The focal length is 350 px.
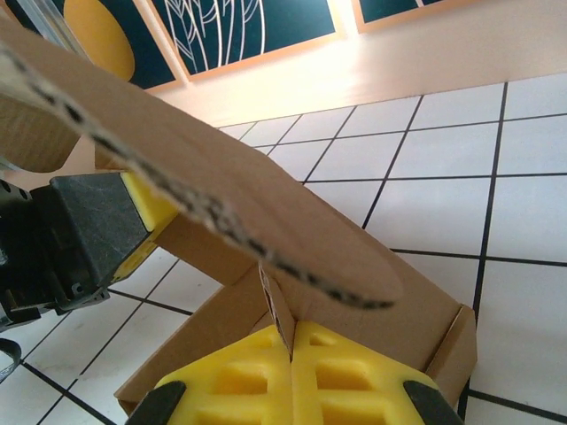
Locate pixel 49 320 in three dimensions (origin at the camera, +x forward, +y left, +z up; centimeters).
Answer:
(39.9, 27.0, -12.1)

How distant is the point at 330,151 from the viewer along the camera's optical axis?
46.0 centimetres

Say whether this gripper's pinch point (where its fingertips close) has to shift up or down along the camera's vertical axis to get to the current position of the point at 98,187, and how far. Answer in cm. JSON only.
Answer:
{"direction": "up", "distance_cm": 4.9}

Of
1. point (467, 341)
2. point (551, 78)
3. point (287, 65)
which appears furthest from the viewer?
point (287, 65)

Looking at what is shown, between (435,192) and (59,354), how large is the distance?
398 millimetres

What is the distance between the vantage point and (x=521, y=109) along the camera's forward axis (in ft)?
1.229

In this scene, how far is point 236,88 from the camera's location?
634 mm

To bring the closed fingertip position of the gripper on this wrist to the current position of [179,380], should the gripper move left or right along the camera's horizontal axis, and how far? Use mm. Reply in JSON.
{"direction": "left", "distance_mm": 21}

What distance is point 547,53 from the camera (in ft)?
1.294

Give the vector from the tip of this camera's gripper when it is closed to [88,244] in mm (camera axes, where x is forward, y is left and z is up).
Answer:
(82, 100, 20)

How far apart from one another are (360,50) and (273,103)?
0.600ft

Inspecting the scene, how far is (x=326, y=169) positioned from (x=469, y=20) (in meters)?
0.241

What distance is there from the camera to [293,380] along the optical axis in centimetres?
6.4

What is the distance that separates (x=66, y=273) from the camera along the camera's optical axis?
174 millimetres

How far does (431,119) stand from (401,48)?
0.370 feet

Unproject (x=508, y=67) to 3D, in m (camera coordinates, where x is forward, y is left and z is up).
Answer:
(0.420, -0.274, 0.180)

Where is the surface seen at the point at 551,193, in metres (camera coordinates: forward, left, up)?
(0.273, -0.211, 0.018)

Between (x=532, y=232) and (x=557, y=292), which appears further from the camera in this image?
(x=532, y=232)

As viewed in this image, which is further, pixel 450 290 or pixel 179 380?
pixel 450 290

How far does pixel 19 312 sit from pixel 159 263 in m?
0.256

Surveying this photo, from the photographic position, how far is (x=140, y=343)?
0.316 meters

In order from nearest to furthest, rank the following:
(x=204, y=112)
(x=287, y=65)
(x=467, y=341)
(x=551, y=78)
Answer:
(x=467, y=341) → (x=551, y=78) → (x=287, y=65) → (x=204, y=112)

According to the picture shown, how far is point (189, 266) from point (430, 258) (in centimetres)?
24.4

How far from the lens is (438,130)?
1.324 ft

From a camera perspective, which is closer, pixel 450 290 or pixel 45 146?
pixel 45 146

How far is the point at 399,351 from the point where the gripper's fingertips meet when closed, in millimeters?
75

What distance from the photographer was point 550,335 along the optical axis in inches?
7.73
